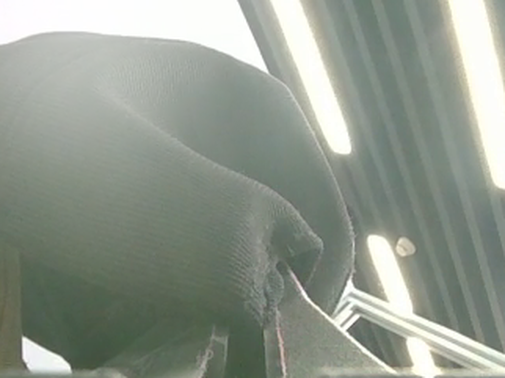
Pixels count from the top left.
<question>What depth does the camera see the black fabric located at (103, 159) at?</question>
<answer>4.7 in</answer>
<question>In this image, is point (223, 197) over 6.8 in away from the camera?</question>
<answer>nope</answer>
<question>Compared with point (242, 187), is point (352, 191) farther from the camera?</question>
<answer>yep</answer>
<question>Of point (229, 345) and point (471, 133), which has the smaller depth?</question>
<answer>point (229, 345)</answer>
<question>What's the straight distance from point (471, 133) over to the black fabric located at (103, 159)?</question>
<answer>109.0 in</answer>
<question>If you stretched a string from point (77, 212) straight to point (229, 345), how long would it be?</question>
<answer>1.6 in</answer>
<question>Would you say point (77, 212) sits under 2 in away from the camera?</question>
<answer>nope</answer>
